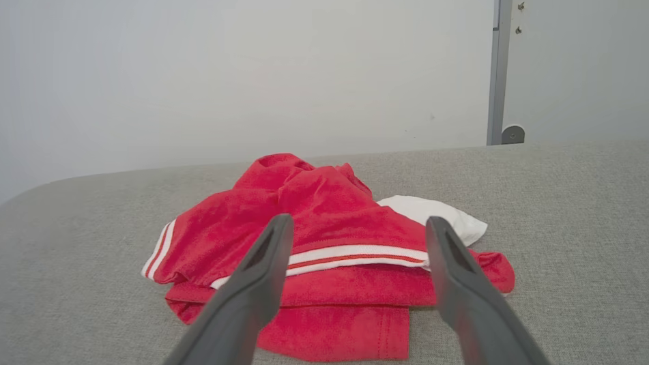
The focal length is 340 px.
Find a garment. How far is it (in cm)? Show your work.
Location: (357, 275)
Edge pixels: (267, 348), (327, 166)
Span in the image = sqrt((327 - 267)^2 + (348 - 166)^2) = 192 px
Real span ≈ 14.2 cm
Distance from the camera = focal length * real span / span in the image = 340 * 14.2 / 192 = 25.1 cm
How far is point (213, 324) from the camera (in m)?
0.073
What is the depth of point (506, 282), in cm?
22.2
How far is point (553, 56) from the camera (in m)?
0.631
